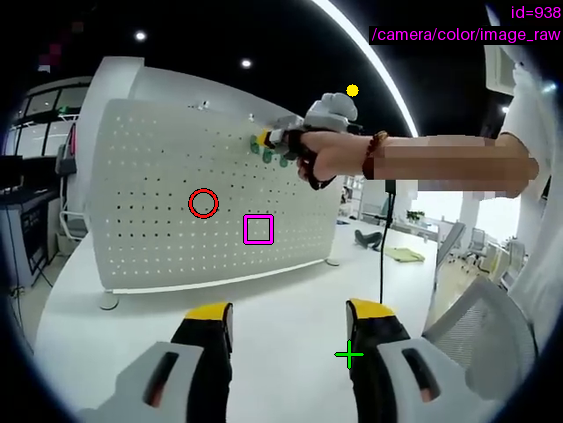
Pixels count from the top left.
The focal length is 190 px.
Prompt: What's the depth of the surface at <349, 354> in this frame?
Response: The camera is 9 inches from the surface at <349, 354>.

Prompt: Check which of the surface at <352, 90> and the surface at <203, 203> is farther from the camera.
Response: I think the surface at <352, 90>.

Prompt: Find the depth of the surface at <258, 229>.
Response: About 18 inches from the camera.

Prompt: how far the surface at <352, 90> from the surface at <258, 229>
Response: 134 inches or so.

